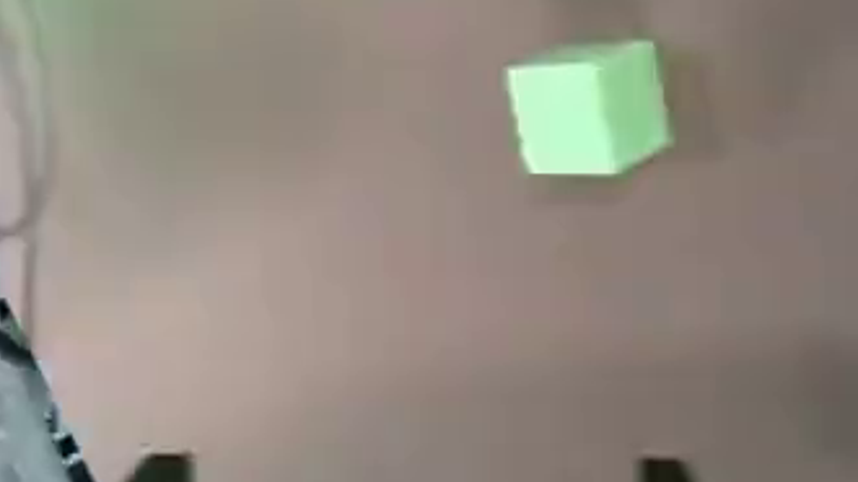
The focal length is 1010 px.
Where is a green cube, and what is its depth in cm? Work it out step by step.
Pixel: (589, 107)
Opposite edges: (513, 124), (664, 100)
Size in the image = sqrt((664 - 513)^2 + (124 - 100)^2) = 153 px
True size: about 2.8 cm
Depth = focal length * true size / size in the image = 1010 * 2.8 / 153 = 18.5 cm
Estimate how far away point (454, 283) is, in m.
0.242
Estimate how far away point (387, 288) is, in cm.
26.1
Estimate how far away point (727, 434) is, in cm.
20.0
